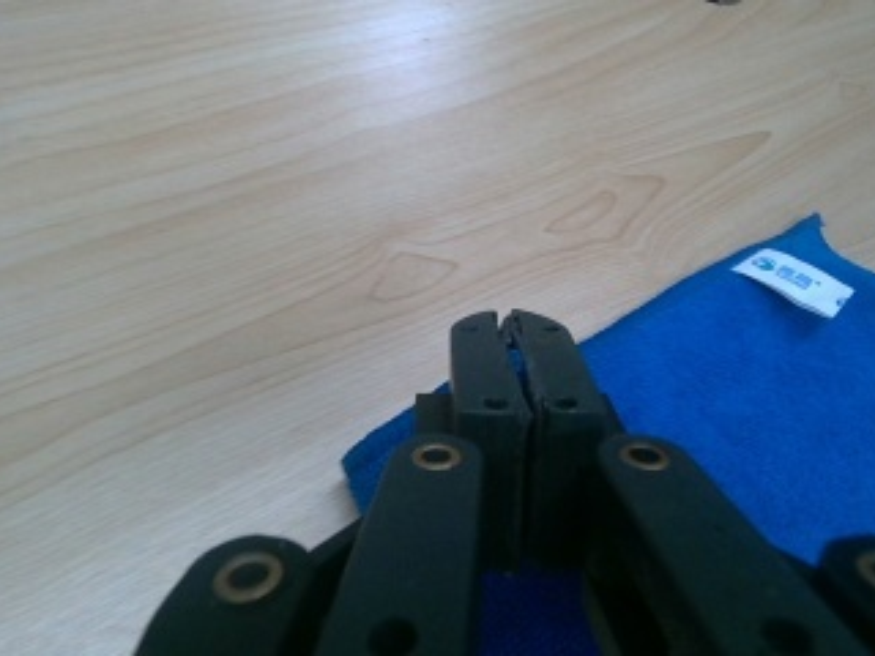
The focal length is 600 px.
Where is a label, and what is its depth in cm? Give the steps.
Position in the image: (797, 282)
Endpoints: (746, 257), (844, 305)
Size in pixels = √((844 − 746)² + (305 − 257)²) = 109 px
True size ≈ 3.6 cm
Distance from the camera = focal length × true size ÷ size in pixels = 600 × 3.6 ÷ 109 = 19.8 cm
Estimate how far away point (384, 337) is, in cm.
17.6
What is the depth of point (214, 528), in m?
0.14
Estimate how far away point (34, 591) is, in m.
0.13
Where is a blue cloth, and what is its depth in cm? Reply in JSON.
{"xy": [791, 411], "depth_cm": 18.9}
